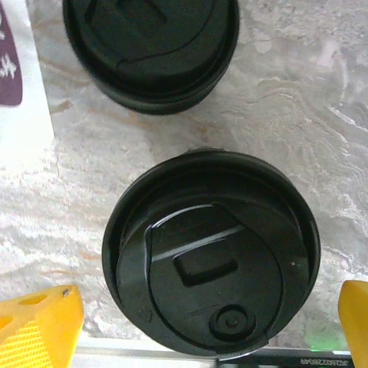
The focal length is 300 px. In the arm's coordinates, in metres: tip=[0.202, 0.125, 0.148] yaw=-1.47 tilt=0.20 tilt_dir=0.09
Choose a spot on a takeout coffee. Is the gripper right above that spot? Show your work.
Takeout coffee: pixel (211, 253)
Spot straight below the gripper: (210, 265)
Gap right in the picture ≈ 0.001 m
Gap up in the picture ≈ 0.005 m
Picture right, in the arm's axes = (cos(yaw), sin(yaw)) = (cos(-1.47), sin(-1.47)) = (0.101, -0.995)
Picture up, in the arm's axes = (-sin(yaw), cos(yaw)) = (0.995, 0.101)
Move = gap right × picture right + gap up × picture up = 0.001 × (0.101, -0.995) + 0.005 × (0.995, 0.101) = (0.005, 0.000) m
Target = tip + move = (0.202, 0.125) + (0.005, 0.000) = (0.207, 0.125) m
Length of the move = √(0.005² + 0.000²) = 0.005 m
Lined up (within 0.02 m)? 0.005 < 0.02, so yes
